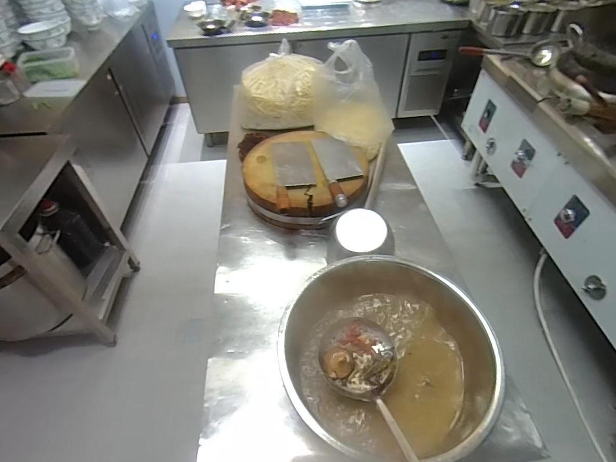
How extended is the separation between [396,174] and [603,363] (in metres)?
1.25

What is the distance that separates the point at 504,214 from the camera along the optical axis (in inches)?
79.11

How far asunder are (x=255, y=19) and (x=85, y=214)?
1609mm

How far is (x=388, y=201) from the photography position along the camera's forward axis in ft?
3.35

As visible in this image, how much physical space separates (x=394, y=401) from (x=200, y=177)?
2.19m

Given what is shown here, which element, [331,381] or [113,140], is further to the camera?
[113,140]

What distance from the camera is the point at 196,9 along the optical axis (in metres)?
2.39

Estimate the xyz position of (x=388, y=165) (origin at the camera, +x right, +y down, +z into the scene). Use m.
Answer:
(0.269, -0.219, 1.140)

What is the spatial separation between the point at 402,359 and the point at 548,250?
1.11m

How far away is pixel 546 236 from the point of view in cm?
140.1

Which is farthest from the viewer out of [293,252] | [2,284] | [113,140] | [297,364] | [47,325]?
[113,140]

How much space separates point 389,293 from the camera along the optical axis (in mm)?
725

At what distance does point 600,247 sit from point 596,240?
0.03m

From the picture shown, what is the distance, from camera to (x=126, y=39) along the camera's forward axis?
2.37 m

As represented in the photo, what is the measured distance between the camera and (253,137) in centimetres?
120.0

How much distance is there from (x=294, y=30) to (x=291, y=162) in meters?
1.70

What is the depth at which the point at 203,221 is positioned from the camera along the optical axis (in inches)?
86.74

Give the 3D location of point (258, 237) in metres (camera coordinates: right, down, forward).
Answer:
(-0.135, 0.018, 0.935)

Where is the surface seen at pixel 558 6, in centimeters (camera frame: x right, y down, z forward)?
(149.7, -134.2, 204.5)

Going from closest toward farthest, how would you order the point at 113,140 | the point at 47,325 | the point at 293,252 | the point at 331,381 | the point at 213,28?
1. the point at 331,381
2. the point at 293,252
3. the point at 47,325
4. the point at 113,140
5. the point at 213,28

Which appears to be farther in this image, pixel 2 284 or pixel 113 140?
pixel 113 140

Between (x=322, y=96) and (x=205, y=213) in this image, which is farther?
(x=205, y=213)

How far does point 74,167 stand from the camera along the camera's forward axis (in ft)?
4.37
